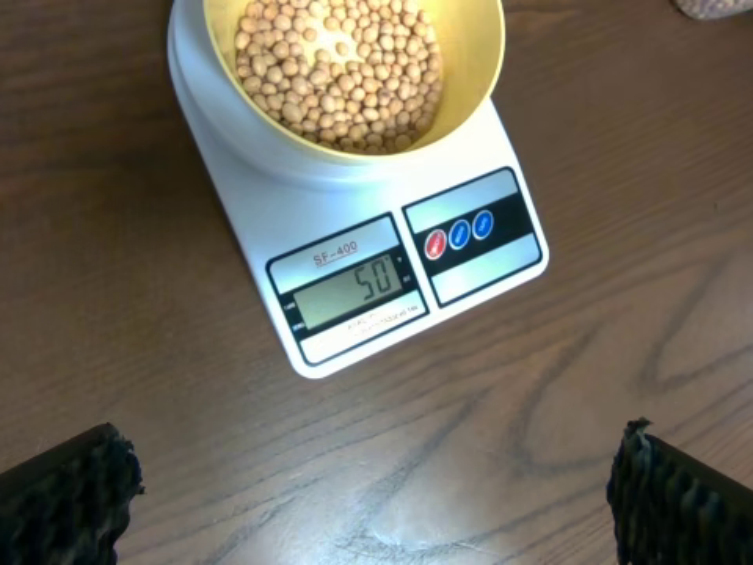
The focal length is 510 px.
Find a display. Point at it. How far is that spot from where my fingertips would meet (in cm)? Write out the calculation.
Where the fingertips would meet: at (373, 463), depth ≈ 9.5 cm
Display: at (361, 284), depth ≈ 25.0 cm
Forward = object depth - fingertip depth = 25.0 - 9.5 = 15.5 cm
Right of the fingertips ≈ -0.7 cm
Down from the fingertips ≈ -3.3 cm
Total distance = sqrt(forward^2 + right^2 + down^2) = sqrt(15.5^2 + (-0.7)^2 + (-3.3)^2) = 15.9 cm
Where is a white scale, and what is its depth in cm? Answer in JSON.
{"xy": [385, 245], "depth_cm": 25.3}
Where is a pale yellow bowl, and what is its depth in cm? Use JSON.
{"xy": [479, 49], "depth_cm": 22.2}
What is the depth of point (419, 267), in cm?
25.8
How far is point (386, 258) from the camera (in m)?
0.25
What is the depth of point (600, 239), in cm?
30.7
